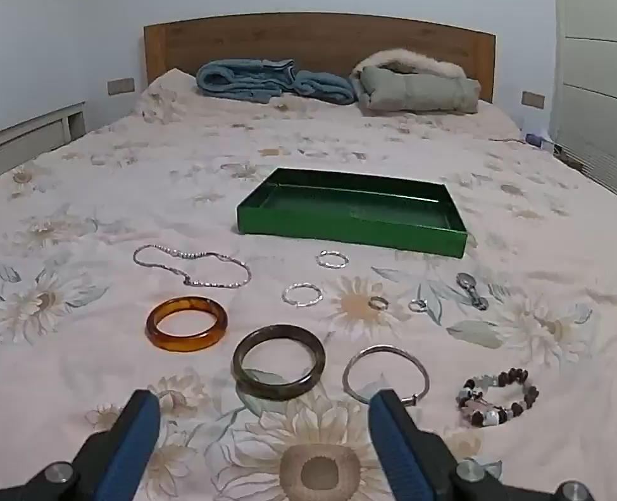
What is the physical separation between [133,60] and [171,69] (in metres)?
0.263

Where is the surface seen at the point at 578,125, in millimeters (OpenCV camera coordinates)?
(1552, -747, 1743)

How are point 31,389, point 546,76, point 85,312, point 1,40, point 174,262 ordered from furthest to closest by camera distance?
point 546,76
point 1,40
point 174,262
point 85,312
point 31,389

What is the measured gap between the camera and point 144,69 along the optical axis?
6.133ft

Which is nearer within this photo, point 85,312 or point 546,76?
point 85,312

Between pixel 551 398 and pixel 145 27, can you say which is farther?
pixel 145 27

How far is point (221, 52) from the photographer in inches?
70.89

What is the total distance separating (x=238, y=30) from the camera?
1755 mm

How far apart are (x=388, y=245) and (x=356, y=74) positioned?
1.390 m

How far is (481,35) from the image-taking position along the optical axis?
1722mm

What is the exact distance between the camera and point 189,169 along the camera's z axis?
80.7cm

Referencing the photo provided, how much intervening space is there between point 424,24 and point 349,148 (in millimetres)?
1302

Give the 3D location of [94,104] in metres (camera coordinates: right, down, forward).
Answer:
(-1.236, -0.908, 1.950)

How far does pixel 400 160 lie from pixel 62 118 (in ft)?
6.081

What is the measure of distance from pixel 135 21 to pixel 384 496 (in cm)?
231.5

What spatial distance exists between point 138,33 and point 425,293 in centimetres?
212.9

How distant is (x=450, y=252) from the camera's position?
47.1 centimetres

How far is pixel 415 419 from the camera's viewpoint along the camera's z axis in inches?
10.01

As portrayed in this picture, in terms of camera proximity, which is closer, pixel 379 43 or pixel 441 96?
pixel 441 96

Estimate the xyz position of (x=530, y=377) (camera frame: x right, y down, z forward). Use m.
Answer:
(0.199, 0.105, 0.289)

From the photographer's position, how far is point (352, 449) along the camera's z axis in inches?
8.99

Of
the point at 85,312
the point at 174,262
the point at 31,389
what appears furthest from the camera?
the point at 174,262

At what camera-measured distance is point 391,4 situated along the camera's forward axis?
5.621 ft
